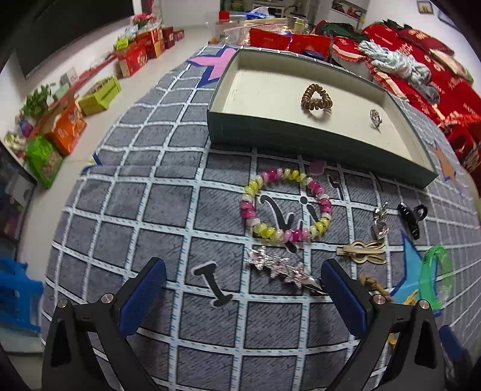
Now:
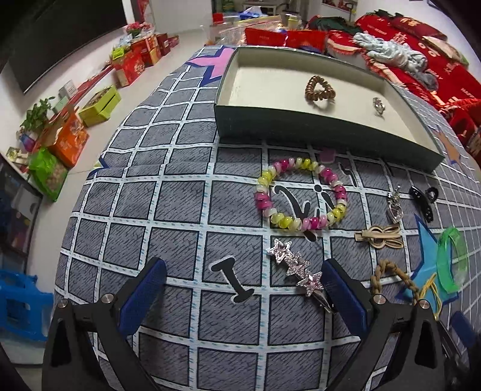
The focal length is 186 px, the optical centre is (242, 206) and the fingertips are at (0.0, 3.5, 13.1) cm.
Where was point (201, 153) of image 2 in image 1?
[191, 158]
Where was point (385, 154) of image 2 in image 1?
[377, 168]
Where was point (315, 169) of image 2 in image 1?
[303, 181]
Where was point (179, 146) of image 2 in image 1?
[170, 149]
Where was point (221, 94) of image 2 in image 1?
[216, 98]
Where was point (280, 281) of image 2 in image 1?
[258, 289]
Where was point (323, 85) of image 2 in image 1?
[321, 94]
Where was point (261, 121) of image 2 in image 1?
[253, 130]
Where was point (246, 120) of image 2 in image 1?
[238, 128]
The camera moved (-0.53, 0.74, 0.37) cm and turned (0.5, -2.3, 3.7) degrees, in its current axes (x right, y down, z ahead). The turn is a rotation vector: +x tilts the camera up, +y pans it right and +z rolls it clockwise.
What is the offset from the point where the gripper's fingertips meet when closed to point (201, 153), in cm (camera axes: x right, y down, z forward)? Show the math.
Same point in image 1: (191, 158)
Lens distortion: small
Without the rotation = (191, 158) rotated by (-0.5, 2.3, -3.7) degrees = (196, 163)
Parallax in y = 163 − 153 = 10 px
Pixels from centre = 163 − 206 = -43 px
Depth = (focal length × move down − pixels from centre × move ahead) ÷ parallax = (186 × 0.74 − (-43) × 0.37) ÷ 10 = (137.64 − (-15.91)) ÷ 10 = 153.55 ÷ 10 = 15.4 cm
Right of the camera ≈ -3.6 cm
Down from the camera ≈ -4.6 cm
Offset = (right, down, depth) − fingertips = (-3.6, -4.6, 15.4) − (0.0, 3.5, 13.1) = (-3.6, -8.1, 2.3) cm
Between the fingers? no
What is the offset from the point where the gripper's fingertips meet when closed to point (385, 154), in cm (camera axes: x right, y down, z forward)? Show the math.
Same point in image 1: (377, 168)
Lens distortion: too large to triangulate
Estimated depth ≈ 15.0 cm
Right of the camera ≈ 15.4 cm
Down from the camera ≈ -5.5 cm
Offset = (right, down, depth) − fingertips = (15.4, -5.5, 15.0) − (0.0, 3.5, 13.1) = (15.4, -9.0, 1.9) cm
Between the fingers? no
